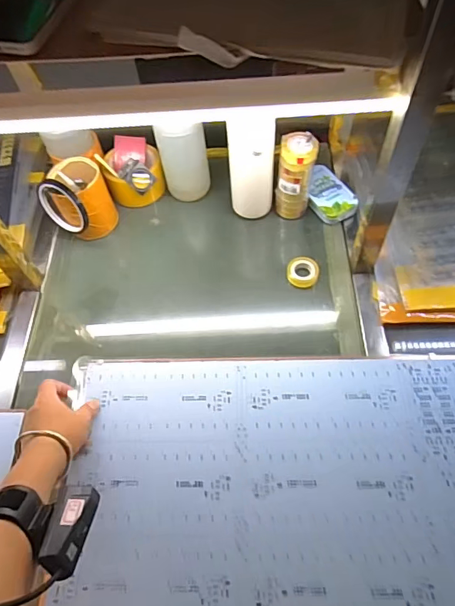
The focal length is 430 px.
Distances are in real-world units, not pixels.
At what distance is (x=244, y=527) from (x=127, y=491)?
0.144 metres

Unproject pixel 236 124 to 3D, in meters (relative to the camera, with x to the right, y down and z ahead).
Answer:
(0.012, -0.244, 0.592)

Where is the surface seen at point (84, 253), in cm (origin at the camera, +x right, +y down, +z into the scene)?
(-23.8, -8.3, 72.1)

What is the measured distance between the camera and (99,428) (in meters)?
0.555

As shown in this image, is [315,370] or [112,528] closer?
[112,528]

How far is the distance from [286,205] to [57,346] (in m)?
0.413

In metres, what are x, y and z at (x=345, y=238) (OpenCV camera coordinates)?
(0.186, -0.102, 0.684)

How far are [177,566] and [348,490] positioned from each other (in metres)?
0.211

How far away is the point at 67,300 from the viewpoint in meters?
0.671

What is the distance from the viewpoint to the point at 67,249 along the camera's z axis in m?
0.715

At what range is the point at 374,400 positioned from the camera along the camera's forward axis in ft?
1.820

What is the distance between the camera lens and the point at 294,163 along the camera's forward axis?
1.990ft

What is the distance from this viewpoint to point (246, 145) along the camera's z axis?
0.608 meters

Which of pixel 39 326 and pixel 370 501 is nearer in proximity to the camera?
pixel 370 501

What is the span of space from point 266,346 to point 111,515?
28.4 centimetres

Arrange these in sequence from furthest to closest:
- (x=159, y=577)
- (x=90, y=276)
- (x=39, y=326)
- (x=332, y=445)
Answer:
1. (x=90, y=276)
2. (x=39, y=326)
3. (x=332, y=445)
4. (x=159, y=577)

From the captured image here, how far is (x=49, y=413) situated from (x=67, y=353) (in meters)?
0.155

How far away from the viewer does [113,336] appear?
0.634m

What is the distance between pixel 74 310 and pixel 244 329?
0.866ft

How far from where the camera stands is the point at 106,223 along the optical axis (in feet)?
2.316

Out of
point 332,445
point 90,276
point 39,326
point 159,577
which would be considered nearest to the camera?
point 159,577

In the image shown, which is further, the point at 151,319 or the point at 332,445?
the point at 151,319

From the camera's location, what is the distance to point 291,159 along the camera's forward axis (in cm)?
60.5
